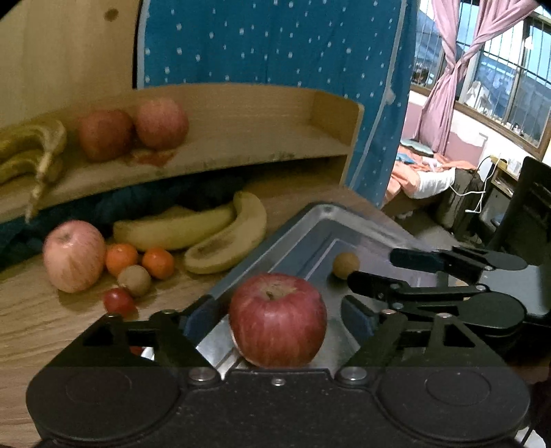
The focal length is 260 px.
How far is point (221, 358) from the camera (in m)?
0.168
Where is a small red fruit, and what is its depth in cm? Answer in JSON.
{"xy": [119, 301], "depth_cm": 16.9}
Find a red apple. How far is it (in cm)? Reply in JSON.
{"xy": [277, 319], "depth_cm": 14.4}
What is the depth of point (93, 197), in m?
0.217
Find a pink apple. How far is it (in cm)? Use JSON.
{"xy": [74, 256], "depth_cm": 16.1}
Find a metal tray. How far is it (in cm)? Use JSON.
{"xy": [310, 221], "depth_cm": 30.3}
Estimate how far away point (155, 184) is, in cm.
25.7
